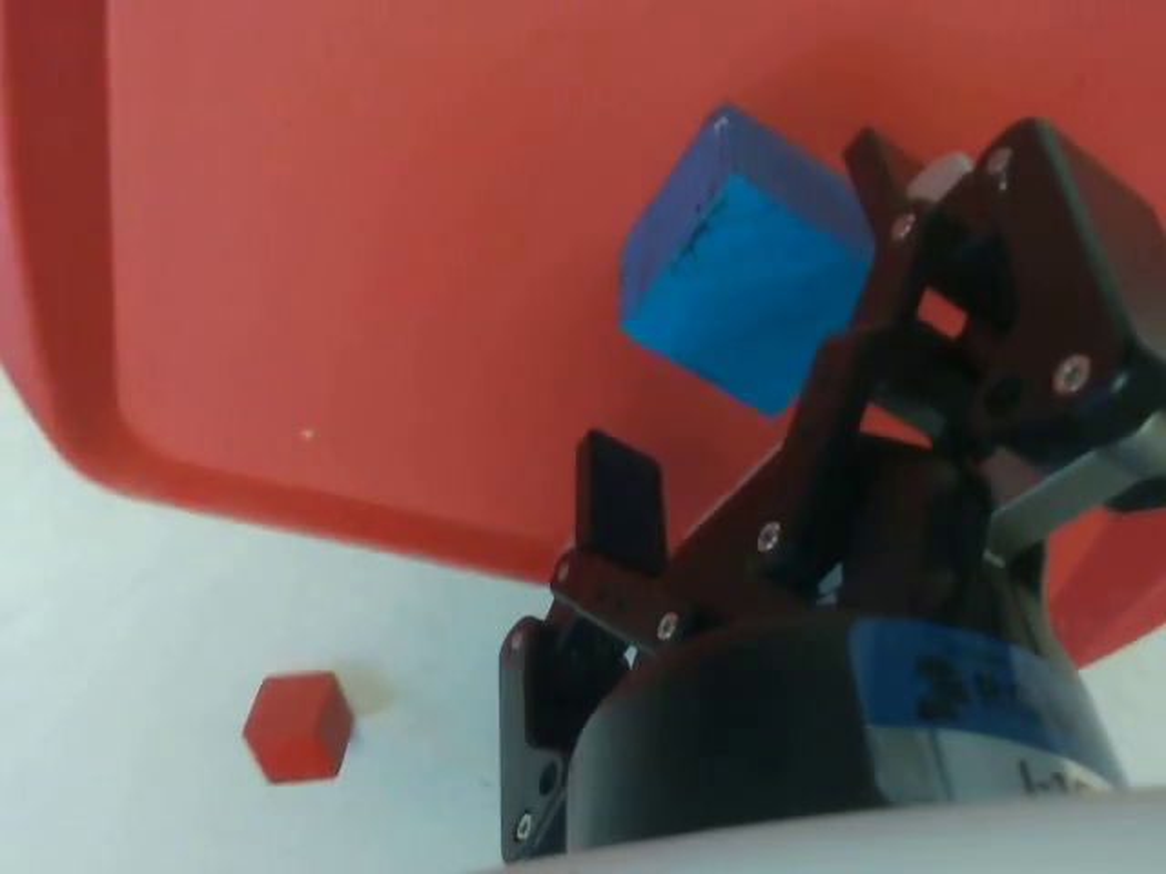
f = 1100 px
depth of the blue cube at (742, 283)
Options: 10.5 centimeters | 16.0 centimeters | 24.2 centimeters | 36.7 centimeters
24.2 centimeters
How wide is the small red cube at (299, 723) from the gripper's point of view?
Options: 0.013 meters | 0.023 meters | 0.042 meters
0.042 meters
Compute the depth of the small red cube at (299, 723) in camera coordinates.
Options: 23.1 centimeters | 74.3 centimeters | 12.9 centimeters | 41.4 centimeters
41.4 centimeters
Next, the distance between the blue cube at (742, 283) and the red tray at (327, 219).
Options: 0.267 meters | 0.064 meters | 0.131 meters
0.131 meters
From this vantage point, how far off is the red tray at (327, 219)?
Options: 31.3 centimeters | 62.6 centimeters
31.3 centimeters
